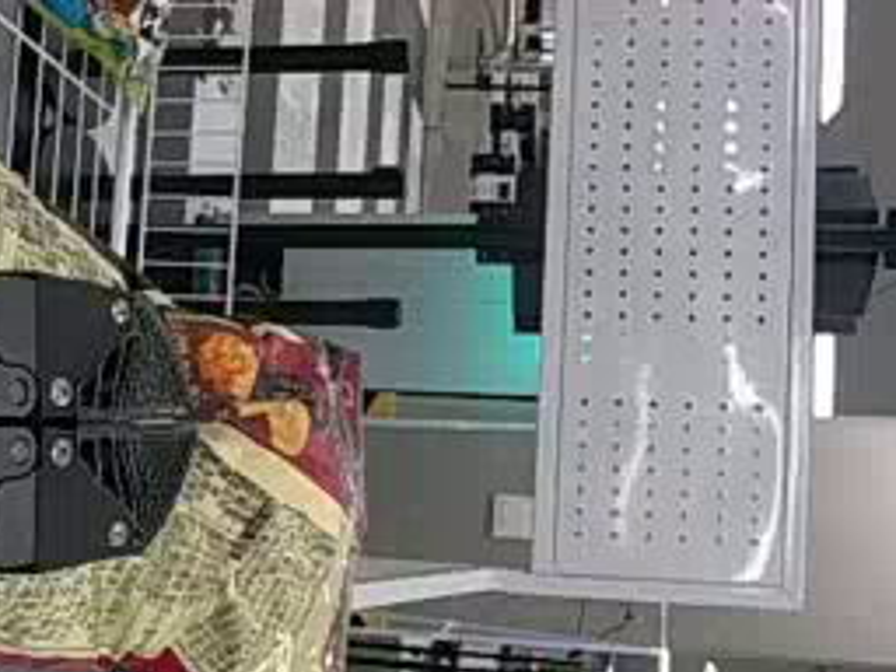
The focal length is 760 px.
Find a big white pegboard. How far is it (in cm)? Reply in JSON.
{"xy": [670, 512], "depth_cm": 56.0}
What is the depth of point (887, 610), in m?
2.063
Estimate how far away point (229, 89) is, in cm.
285.1
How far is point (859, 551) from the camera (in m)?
2.085
